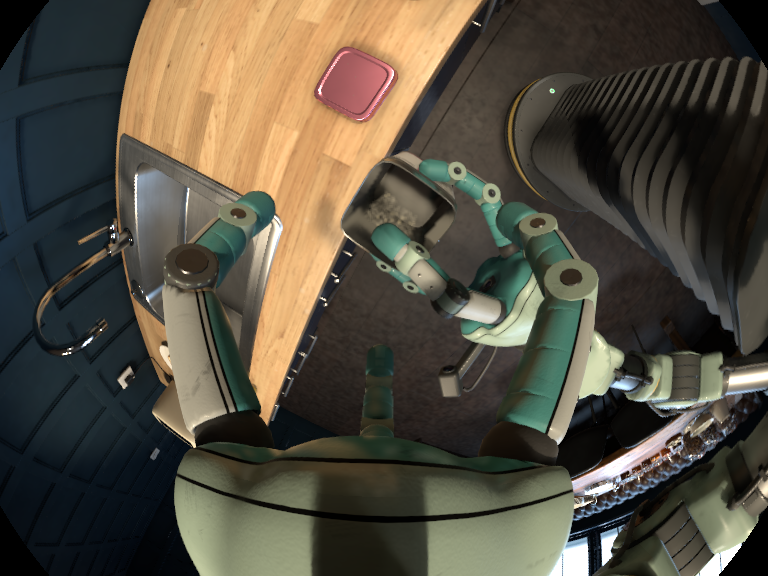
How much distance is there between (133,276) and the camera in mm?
537

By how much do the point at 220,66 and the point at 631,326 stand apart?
224.6 centimetres

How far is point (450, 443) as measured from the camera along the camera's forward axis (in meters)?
2.314

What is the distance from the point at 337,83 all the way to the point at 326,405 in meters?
2.533

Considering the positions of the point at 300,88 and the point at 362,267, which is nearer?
the point at 300,88

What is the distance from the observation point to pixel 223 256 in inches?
2.94

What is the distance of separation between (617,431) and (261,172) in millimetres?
1901

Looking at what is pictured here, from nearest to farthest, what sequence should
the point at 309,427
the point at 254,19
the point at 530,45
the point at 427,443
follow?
the point at 254,19
the point at 530,45
the point at 427,443
the point at 309,427

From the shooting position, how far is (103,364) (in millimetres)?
525

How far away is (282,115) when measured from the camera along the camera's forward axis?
27.4 centimetres

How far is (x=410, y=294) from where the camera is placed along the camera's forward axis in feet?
4.822

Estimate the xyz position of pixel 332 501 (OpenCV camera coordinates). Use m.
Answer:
(-0.005, 0.022, 0.021)

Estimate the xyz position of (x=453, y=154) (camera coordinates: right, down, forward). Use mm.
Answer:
(305, -585, 1038)

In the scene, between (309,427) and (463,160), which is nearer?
(463,160)

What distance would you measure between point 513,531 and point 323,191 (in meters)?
0.353

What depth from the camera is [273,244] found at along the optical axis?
0.377m

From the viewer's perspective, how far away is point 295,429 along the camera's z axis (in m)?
2.472

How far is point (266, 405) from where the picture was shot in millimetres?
691

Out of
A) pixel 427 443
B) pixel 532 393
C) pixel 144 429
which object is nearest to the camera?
pixel 532 393

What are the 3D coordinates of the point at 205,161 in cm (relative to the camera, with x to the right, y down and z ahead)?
(-28.5, -20.2, 32.4)

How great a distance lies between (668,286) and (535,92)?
1554 millimetres

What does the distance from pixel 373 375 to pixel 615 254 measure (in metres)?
1.578

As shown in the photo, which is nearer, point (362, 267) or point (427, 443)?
point (362, 267)
